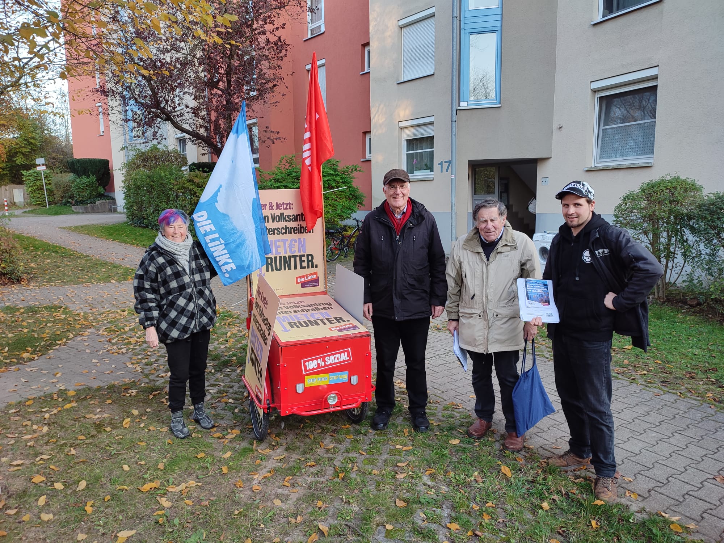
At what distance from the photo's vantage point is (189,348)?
4.05m

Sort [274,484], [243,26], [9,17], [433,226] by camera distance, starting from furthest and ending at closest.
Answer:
[243,26] → [9,17] → [433,226] → [274,484]

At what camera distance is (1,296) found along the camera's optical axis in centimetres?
945

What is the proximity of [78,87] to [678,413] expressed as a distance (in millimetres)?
32882

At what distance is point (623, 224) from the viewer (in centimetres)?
805

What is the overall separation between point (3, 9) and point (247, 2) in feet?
27.6

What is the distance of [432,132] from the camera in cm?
1420

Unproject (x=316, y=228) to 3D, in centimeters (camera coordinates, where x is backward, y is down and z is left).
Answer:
(-489, -43, 45)

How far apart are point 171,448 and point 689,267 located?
8.22m

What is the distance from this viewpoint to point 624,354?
19.6 ft

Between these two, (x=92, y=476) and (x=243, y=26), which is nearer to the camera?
(x=92, y=476)

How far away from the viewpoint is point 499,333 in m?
3.70

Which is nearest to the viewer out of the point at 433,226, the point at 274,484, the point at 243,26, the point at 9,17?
the point at 274,484

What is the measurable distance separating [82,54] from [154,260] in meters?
5.41

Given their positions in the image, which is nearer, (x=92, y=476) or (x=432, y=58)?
(x=92, y=476)

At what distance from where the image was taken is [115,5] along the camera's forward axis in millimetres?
5934

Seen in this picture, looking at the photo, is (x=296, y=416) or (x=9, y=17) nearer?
(x=296, y=416)

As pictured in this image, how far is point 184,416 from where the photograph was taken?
454 centimetres

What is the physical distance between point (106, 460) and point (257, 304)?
63.8 inches

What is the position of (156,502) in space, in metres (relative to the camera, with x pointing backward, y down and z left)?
(-3.24, 1.51, 1.34)

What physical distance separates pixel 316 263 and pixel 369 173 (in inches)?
513

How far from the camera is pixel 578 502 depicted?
3.17 meters

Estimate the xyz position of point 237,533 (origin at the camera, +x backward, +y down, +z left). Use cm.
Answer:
(-295, 156, 74)
